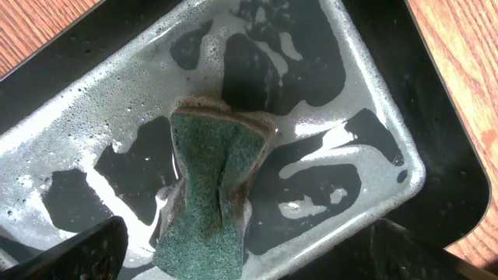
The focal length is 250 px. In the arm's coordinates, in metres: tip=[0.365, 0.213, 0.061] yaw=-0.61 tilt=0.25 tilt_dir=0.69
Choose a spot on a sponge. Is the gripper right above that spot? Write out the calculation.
Sponge: pixel (220, 137)
Where the gripper would land: (243, 187)
Error right in the image: about -0.011 m
Error up in the image: about 0.029 m
Image right, in the arm's axes = (cos(yaw), sin(yaw)) = (cos(-0.61), sin(-0.61)) = (0.820, -0.573)
Image up, in the arm's axes = (-sin(yaw), cos(yaw)) = (0.573, 0.820)
Move = error right * image right + error up * image up = -0.011 * (0.820, -0.573) + 0.029 * (0.573, 0.820) = (0.008, 0.030) m
Target = tip + move = (0.365, 0.213) + (0.008, 0.030) = (0.373, 0.243) m
Distance to move = sqrt(0.008^2 + 0.030^2) = 0.031 m
Lined up (within 0.02 m)? 0.031 >= 0.02, so no
